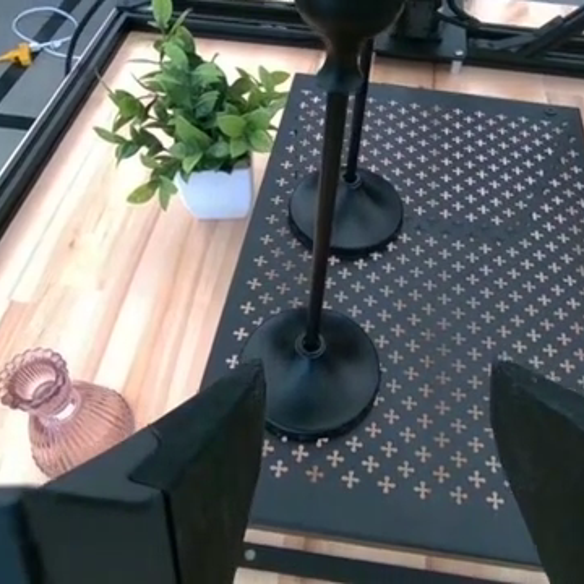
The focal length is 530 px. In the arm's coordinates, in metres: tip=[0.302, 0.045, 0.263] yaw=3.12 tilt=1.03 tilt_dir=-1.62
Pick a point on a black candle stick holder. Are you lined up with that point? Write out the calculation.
Black candle stick holder: pixel (313, 347)
Where the gripper would land, going straight down: (349, 552)
Offset right in the image ≈ -0.016 m
Offset up in the image ≈ 0.075 m
Image right, in the arm's axes = (cos(yaw), sin(yaw)) = (cos(3.12), sin(3.12)) = (-1.000, 0.022)
Image up, in the arm's axes = (-sin(yaw), cos(yaw)) = (-0.022, -1.000)
Move = offset right * image right + offset up * image up = -0.016 * (-1.000, 0.022) + 0.075 * (-0.022, -1.000) = (0.014, -0.075) m
Goal = tip + move = (0.302, 0.045) + (0.014, -0.075) = (0.316, -0.030) m
Length of the move = sqrt(0.014^2 + (-0.075)^2) = 0.076 m
Lined up (within 0.02 m)? 0.076 >= 0.02, so no
